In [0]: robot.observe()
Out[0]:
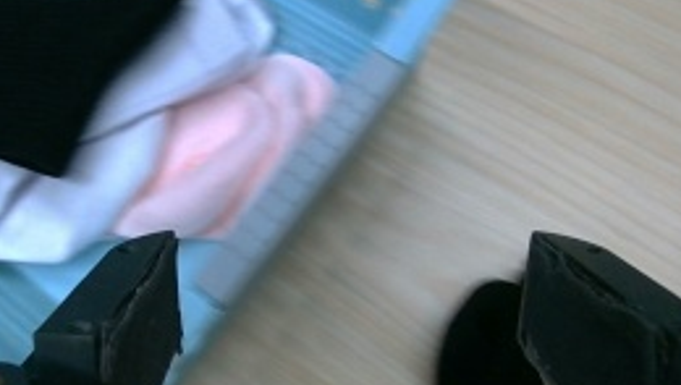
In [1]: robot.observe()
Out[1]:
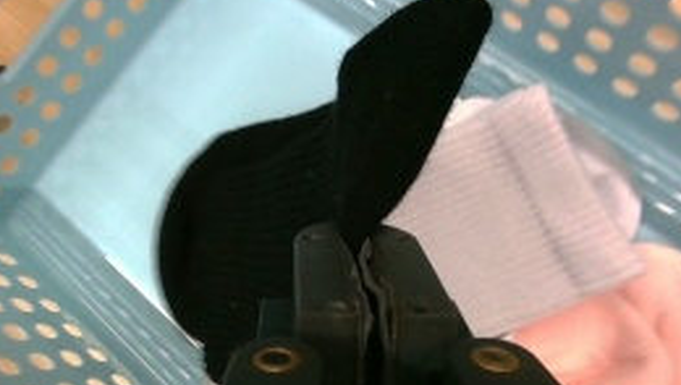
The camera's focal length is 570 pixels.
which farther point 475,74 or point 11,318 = Point 475,74.
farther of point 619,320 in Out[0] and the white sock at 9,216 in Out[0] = The white sock at 9,216 in Out[0].
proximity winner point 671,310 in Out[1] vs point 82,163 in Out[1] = Point 671,310 in Out[1].
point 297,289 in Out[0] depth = 21.5 centimeters.
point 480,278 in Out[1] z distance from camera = 19.0 centimeters.
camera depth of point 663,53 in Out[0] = 25.5 centimeters.
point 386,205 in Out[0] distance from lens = 22.8 centimeters.
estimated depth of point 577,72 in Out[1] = 21.1 centimeters.
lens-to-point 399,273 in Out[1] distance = 8.9 centimeters.
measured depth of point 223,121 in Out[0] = 22.7 centimeters.
